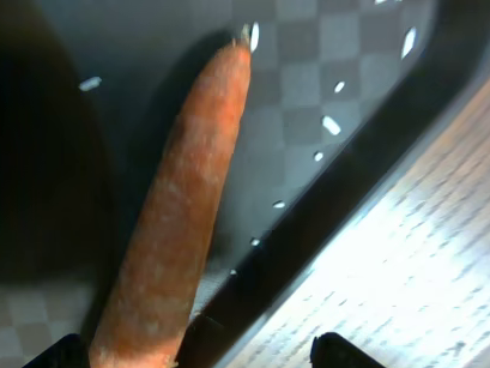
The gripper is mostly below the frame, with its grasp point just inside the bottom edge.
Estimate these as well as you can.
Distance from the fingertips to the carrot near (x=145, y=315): 21 mm.
